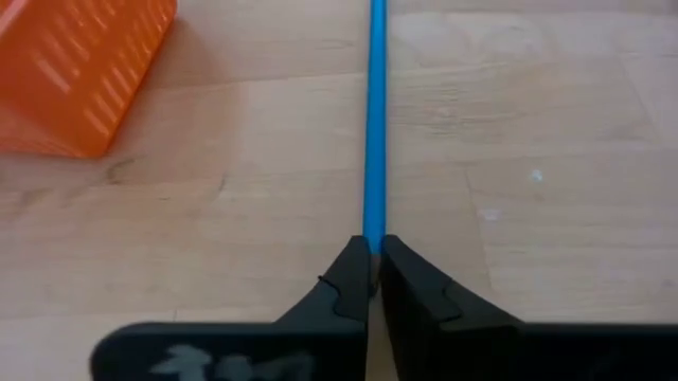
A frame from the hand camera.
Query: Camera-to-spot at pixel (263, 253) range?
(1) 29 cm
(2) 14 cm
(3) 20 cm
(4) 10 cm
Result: 4
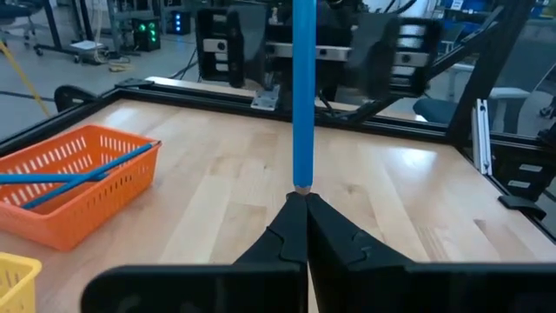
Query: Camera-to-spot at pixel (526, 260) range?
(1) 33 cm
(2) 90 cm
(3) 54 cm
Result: 1
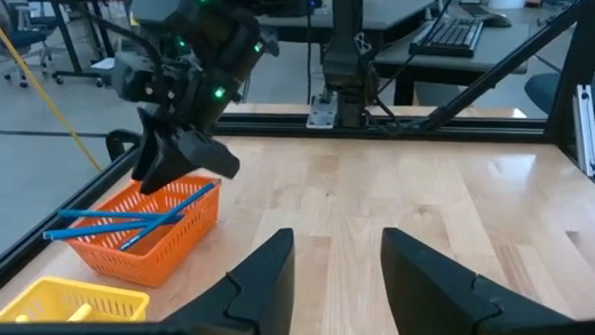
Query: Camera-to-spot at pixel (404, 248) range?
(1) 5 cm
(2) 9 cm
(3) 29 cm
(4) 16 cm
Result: 2
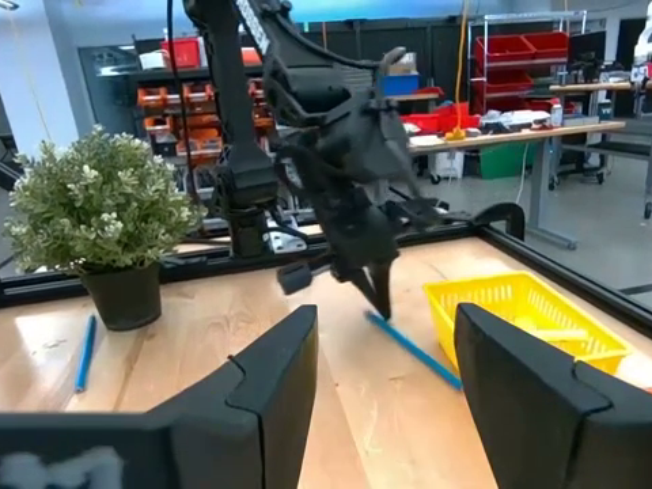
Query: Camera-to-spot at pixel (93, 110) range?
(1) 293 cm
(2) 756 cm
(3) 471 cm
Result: 3
